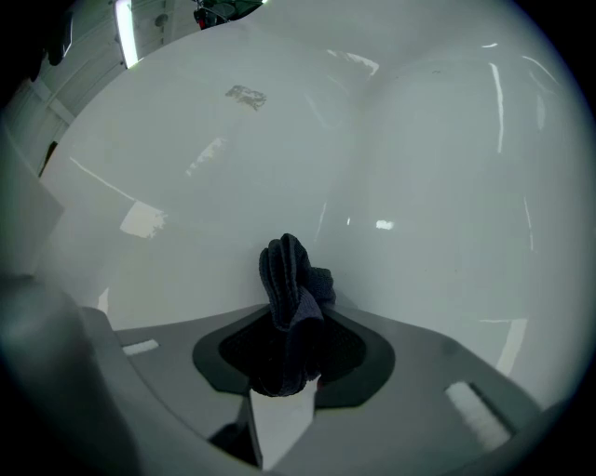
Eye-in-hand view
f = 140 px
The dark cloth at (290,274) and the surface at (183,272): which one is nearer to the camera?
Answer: dark cloth at (290,274)
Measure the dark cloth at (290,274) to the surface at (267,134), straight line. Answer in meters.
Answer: 0.185
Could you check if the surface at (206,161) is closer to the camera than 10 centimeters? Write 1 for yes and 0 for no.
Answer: 0
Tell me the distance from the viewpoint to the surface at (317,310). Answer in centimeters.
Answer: 8.6
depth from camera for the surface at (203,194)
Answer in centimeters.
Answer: 13.7
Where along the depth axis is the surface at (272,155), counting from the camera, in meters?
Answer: 0.168
